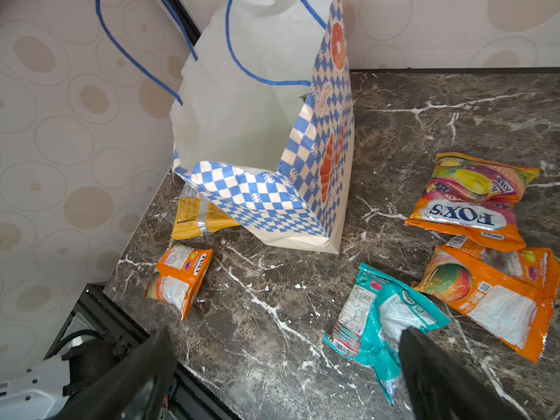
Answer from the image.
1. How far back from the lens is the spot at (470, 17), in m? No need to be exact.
Around 0.41 m
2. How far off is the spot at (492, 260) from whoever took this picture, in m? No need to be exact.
Around 0.30 m
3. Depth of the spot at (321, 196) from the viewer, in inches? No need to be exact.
Around 11 in
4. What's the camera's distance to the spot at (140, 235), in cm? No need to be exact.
Around 65 cm
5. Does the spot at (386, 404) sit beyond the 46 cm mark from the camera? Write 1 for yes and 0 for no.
0
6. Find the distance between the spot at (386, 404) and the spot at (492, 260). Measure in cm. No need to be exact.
Around 23 cm
